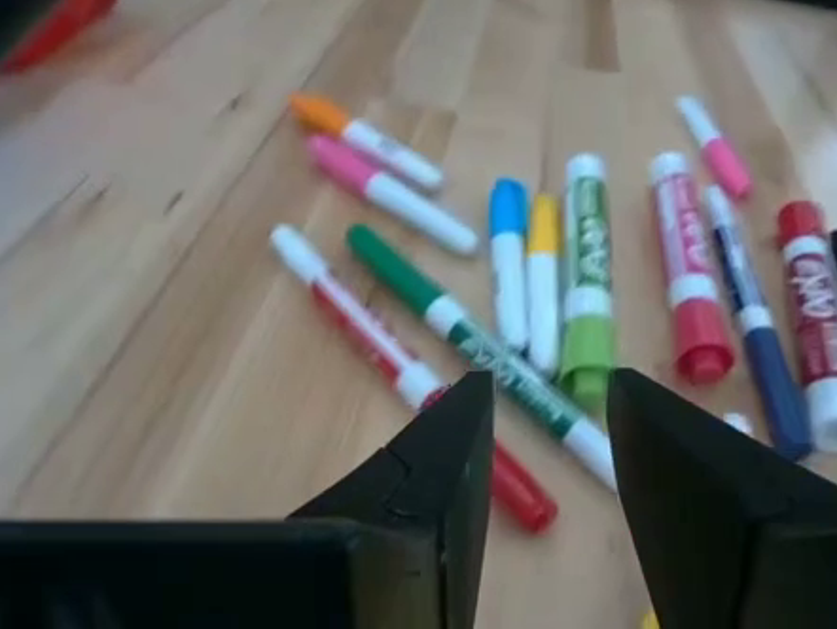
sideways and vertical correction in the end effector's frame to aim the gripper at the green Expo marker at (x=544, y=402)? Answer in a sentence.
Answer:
It's 0.2 centimeters to the right and 3.4 centimeters down in the gripper's frame.
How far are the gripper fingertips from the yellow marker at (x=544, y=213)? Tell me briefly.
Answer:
Close to 13.7 centimeters.
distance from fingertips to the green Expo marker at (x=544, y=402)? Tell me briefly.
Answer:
6.8 centimeters, roughly.
